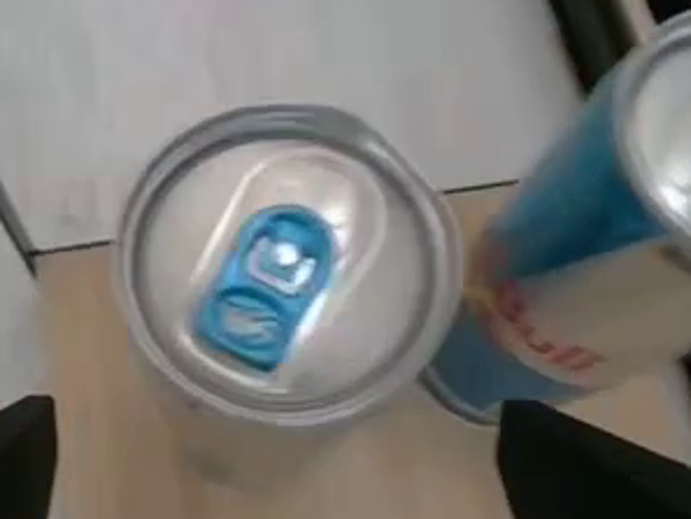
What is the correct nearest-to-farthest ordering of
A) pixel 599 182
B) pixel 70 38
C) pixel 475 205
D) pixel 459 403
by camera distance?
pixel 599 182, pixel 459 403, pixel 475 205, pixel 70 38

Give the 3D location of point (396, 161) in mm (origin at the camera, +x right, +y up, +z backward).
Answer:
(7, 15, -122)

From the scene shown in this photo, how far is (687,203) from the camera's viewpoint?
0.440 feet

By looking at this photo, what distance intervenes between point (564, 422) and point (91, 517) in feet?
0.546

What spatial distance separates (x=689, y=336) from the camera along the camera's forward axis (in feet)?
0.503

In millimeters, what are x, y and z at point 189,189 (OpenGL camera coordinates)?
(-25, 11, -117)

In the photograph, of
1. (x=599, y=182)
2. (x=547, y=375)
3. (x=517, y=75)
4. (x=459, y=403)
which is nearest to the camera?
(x=599, y=182)

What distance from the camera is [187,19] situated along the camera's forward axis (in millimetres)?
349

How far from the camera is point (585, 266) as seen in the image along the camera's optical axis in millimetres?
157

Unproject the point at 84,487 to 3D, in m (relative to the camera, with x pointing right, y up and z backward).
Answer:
(-0.080, -0.070, -0.218)

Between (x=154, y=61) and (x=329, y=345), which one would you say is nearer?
(x=329, y=345)

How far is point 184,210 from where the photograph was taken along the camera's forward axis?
0.116 m

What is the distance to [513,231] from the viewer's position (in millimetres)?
178

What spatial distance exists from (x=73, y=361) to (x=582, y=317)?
0.153 m

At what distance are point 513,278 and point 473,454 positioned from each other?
8.8 centimetres

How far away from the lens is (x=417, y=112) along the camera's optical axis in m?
0.349

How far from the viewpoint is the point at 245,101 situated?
33.7cm

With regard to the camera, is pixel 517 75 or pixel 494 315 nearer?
pixel 494 315

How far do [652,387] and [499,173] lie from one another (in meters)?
0.116

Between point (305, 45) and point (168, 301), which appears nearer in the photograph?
point (168, 301)

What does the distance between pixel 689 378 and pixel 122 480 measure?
215mm

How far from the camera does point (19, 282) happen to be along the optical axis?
285mm

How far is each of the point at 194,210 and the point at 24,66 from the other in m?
0.254
